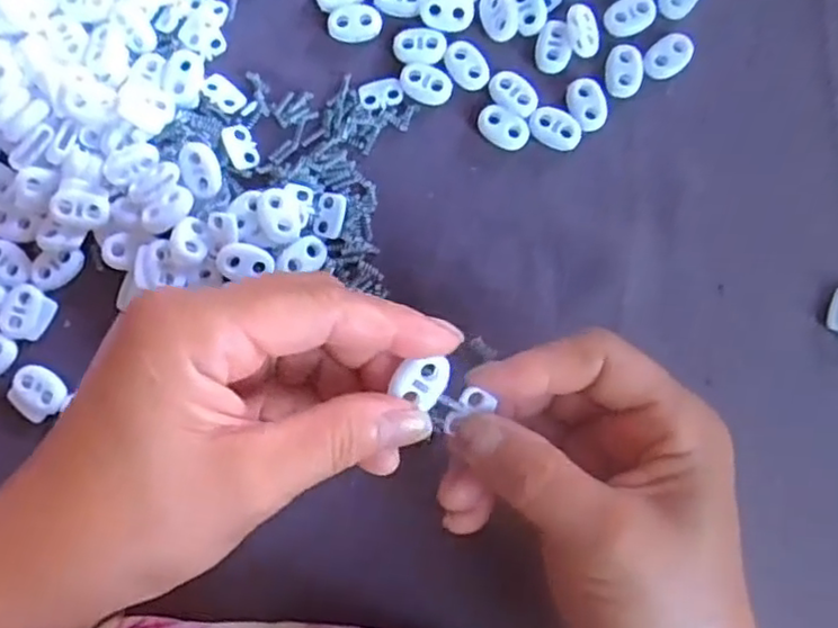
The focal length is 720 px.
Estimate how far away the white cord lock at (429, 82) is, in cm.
30.9
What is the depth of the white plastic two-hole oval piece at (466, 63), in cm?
30.8
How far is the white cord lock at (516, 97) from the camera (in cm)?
30.5
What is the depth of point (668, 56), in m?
0.307
